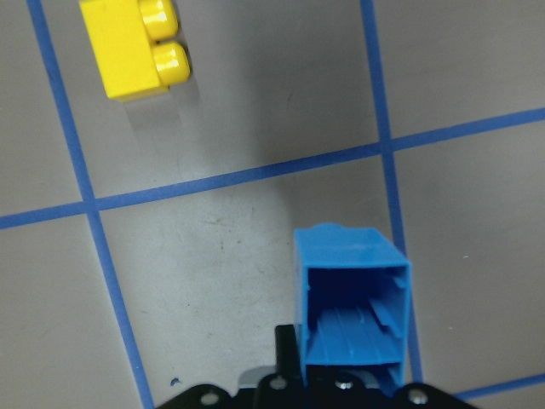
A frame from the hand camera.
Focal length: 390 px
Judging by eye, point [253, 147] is 313 millimeters from the camera.
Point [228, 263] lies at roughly 329 millimeters from the camera.
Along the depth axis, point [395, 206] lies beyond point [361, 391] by 217 millimeters.
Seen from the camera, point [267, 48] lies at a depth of 300 millimeters.
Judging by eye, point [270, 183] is 319 millimeters from the camera.
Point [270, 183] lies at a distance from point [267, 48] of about 103 millimeters.
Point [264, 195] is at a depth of 320 millimeters.
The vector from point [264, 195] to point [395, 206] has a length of 109 millimeters.
